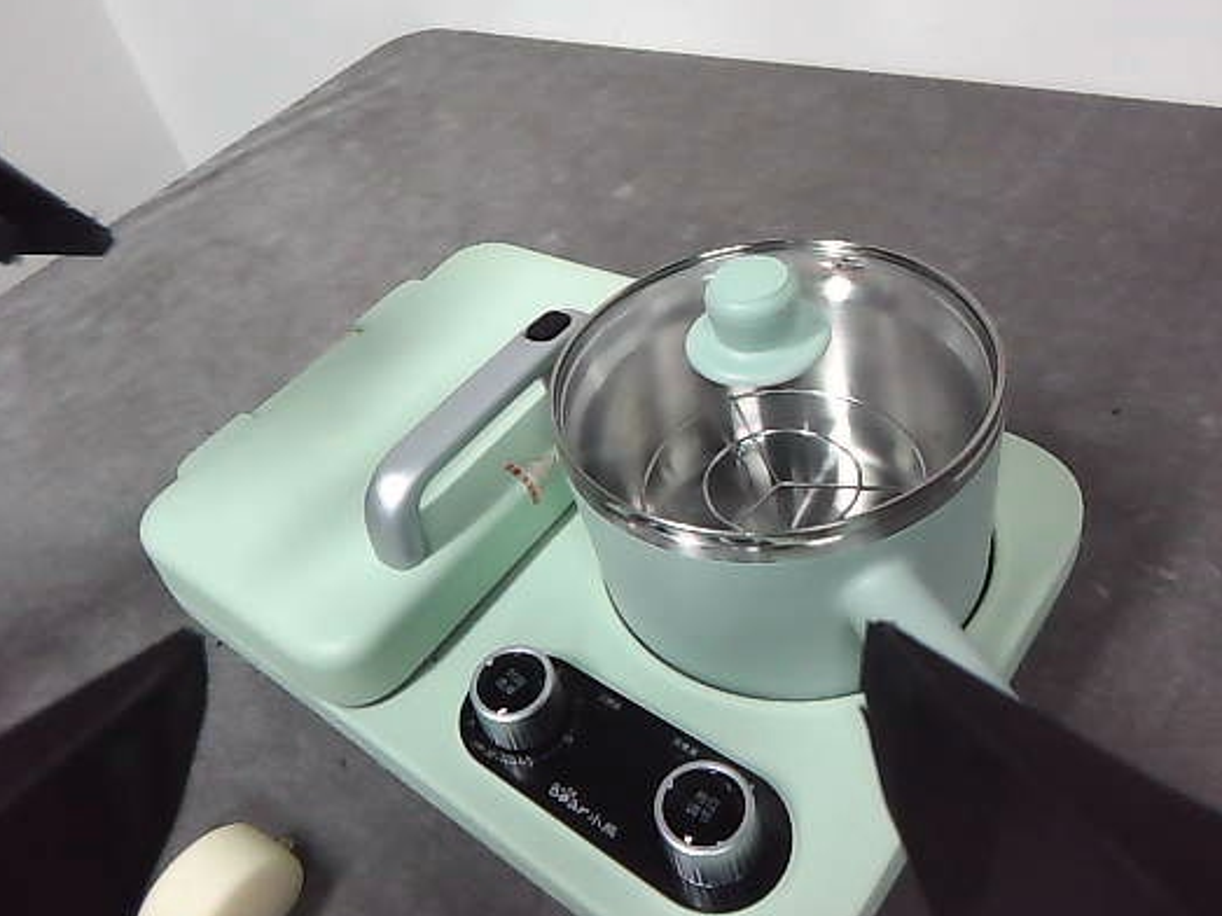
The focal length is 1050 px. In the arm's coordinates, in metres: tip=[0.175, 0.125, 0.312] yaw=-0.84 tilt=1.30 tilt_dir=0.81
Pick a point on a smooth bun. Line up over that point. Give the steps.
Smooth bun: at (216, 905)
Spot straight below the gripper: below the picture
Error right in the picture ≈ -0.187 m
Error up in the picture ≈ 0.119 m
Picture right, in the arm's axes = (cos(yaw), sin(yaw)) = (cos(-0.84), sin(-0.84)) = (0.667, -0.745)
Picture up, in the arm's axes = (-sin(yaw), cos(yaw)) = (0.745, 0.667)
Move = error right × picture right + error up × picture up = -0.187 × (0.667, -0.745) + 0.119 × (0.745, 0.667) = (-0.036, 0.219) m
Goal = tip + move = (0.175, 0.125) + (-0.036, 0.219) = (0.139, 0.344) m
Distance to move = √((-0.036)² + 0.219²) = 0.222 m
Lined up already (within 0.02 m)? 0.222 ≥ 0.02, so no
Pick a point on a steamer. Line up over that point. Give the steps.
Steamer: at (795, 484)
Spot straight below the gripper: below the picture
Error right in the picture ≈ 0.051 m
Error up in the picture ≈ 0.207 m
Picture right, in the arm's axes = (cos(yaw), sin(yaw)) = (cos(-0.84), sin(-0.84)) = (0.667, -0.745)
Picture up, in the arm's axes = (-sin(yaw), cos(yaw)) = (0.745, 0.667)
Move = error right × picture right + error up × picture up = 0.051 × (0.667, -0.745) + 0.207 × (0.745, 0.667) = (0.188, 0.100) m
Goal = tip + move = (0.175, 0.125) + (0.188, 0.100) = (0.363, 0.225) m
Distance to move = √(0.188² + 0.100²) = 0.213 m
Lined up already (within 0.02 m)? 0.213 ≥ 0.02, so no
